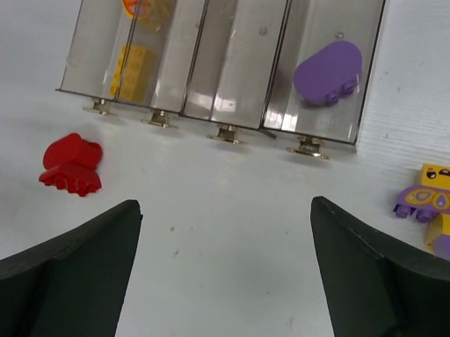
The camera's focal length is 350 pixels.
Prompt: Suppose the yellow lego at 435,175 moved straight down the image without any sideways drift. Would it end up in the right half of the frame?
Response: Yes

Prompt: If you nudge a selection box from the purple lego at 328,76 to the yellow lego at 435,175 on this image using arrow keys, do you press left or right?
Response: Right

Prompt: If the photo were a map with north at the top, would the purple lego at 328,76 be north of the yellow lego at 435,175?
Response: Yes

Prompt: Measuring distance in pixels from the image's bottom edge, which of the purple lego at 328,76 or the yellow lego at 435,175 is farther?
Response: The purple lego

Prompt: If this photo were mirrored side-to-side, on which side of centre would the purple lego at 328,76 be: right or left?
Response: Left

